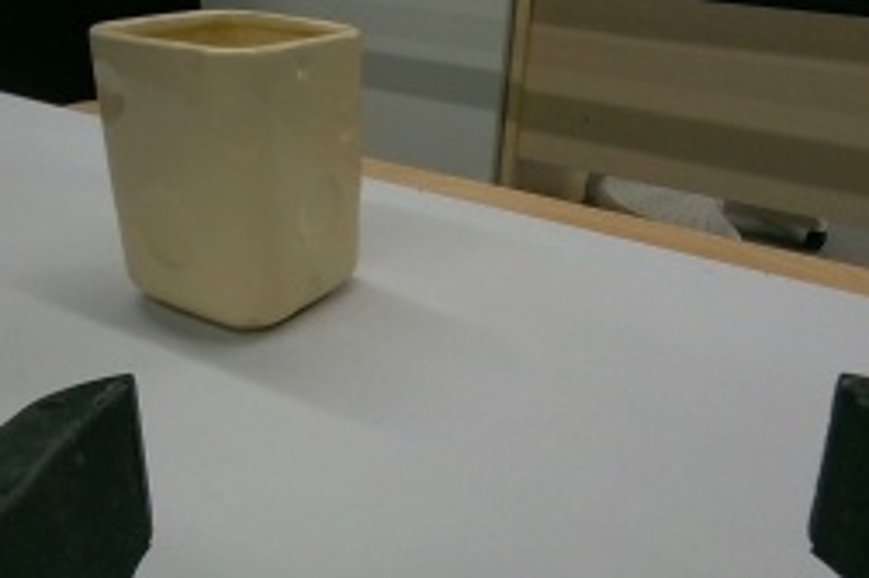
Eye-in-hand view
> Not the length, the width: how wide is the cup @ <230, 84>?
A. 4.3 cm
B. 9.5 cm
B. 9.5 cm
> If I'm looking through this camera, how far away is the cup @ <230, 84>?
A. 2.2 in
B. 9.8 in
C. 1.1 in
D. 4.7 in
B. 9.8 in
